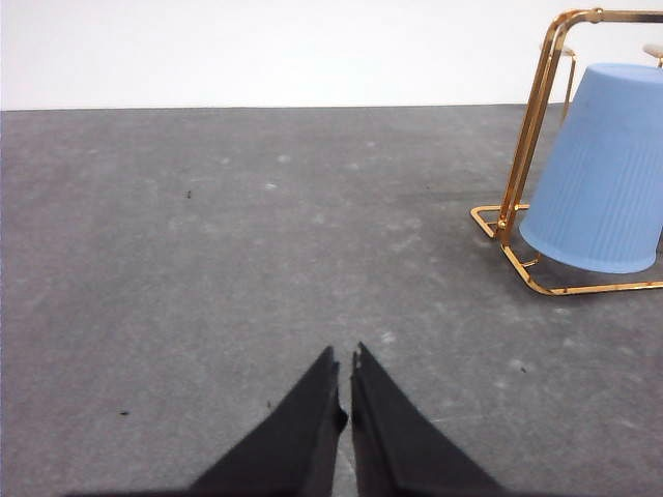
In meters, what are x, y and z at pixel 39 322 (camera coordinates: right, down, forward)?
(-0.190, 0.047, 0.295)

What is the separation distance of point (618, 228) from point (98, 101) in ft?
2.136

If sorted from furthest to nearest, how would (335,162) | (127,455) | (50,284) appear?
(335,162) > (50,284) > (127,455)

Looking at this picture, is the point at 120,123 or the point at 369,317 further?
the point at 120,123

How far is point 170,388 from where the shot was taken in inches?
10.04

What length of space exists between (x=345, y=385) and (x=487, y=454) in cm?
15.4

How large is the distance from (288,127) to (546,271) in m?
0.386

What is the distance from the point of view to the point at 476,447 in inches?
9.09

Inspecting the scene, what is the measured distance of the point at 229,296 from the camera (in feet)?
1.059

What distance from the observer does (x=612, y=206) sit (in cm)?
27.4

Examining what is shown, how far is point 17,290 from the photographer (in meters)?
0.320

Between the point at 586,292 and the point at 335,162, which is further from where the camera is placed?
the point at 335,162

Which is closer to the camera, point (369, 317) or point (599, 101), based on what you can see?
point (599, 101)

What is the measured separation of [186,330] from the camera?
0.293 metres

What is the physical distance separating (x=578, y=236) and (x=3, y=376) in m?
0.339

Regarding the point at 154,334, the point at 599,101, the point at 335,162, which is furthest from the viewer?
the point at 335,162

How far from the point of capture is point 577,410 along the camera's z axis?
25.2cm

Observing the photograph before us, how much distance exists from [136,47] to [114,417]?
0.542m

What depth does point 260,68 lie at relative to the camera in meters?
0.658

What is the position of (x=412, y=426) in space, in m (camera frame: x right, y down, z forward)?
(0.012, 0.032, 0.085)

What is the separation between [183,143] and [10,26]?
278 millimetres

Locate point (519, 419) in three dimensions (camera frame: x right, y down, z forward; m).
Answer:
(0.091, 0.090, 0.246)

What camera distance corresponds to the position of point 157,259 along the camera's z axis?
1.169 ft
